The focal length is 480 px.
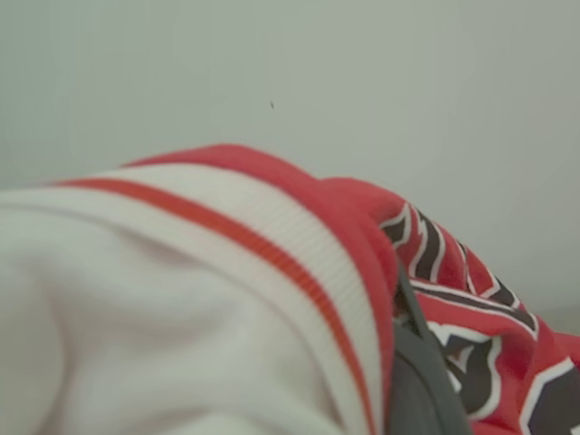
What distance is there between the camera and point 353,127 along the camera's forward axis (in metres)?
0.59

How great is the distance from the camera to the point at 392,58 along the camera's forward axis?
1.852 ft

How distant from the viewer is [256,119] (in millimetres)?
593

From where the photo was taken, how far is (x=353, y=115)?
23.16 inches

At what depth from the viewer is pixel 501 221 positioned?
63.3 centimetres

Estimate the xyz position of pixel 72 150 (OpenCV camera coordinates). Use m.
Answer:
(-0.258, -0.082, 0.608)

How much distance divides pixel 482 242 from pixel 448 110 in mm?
196

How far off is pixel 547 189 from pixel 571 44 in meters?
0.20

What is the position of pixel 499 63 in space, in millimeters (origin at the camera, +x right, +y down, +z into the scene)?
(264, -195, 562)

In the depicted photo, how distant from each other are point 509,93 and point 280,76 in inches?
11.55

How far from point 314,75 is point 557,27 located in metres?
0.31

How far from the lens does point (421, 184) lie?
616mm

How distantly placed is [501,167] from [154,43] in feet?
1.51

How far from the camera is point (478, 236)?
0.64 m

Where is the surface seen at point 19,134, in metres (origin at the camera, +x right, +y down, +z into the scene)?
(-0.315, -0.099, 0.603)

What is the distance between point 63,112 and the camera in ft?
1.95

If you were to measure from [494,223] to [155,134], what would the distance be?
45.9 cm

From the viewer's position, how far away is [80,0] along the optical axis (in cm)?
55.3
